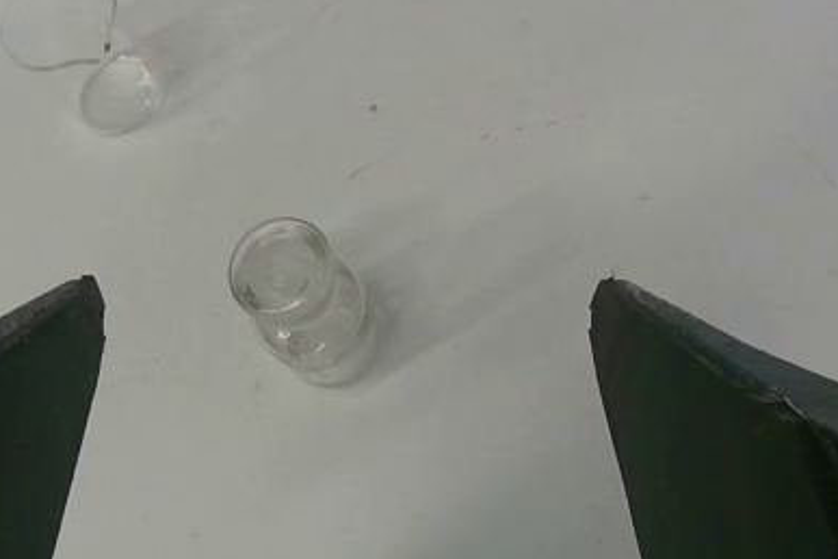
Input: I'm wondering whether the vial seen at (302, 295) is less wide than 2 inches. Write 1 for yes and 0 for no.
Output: 1
